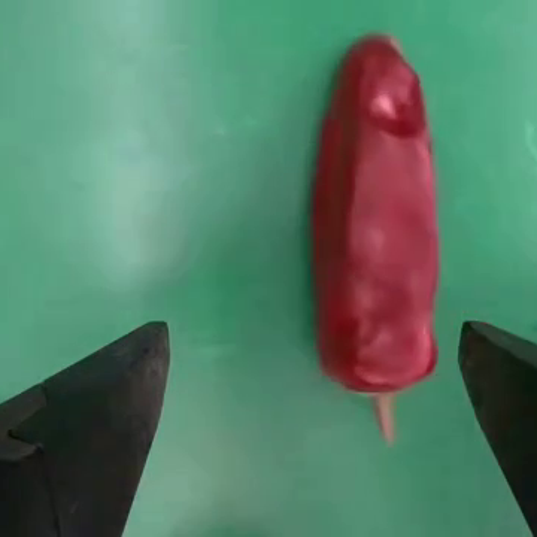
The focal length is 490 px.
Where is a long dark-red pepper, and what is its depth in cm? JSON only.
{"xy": [373, 224], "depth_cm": 15.3}
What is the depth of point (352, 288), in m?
0.154
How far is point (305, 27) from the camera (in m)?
0.186
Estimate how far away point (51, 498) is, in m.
0.061
